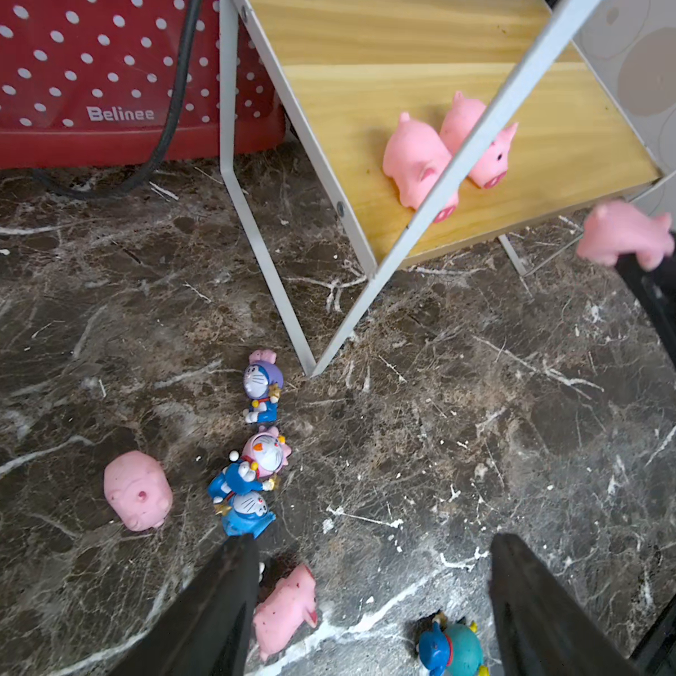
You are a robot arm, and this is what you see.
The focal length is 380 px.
If grasping right here misses the blue figurine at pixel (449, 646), was the gripper too far to the right or left in the camera view?
(A) right
(B) left
(B)
Suppose the image is mirrored across its horizontal midline. Is the blue figurine then right or left of centre?
(A) left
(B) right
(B)
